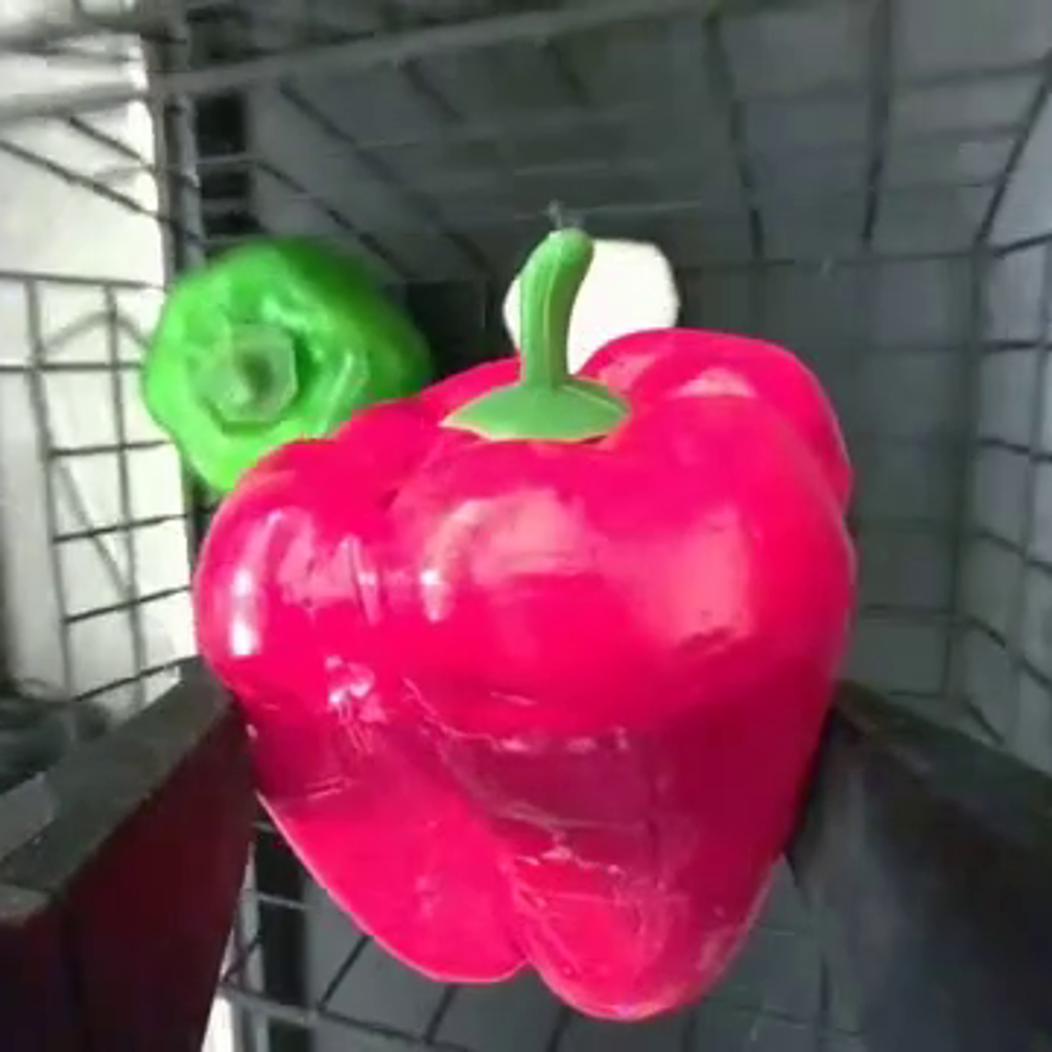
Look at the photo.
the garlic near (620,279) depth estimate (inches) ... 10
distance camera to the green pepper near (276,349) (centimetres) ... 26
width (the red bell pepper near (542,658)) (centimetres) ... 6
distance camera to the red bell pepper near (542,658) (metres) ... 0.08
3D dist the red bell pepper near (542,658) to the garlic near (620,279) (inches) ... 8
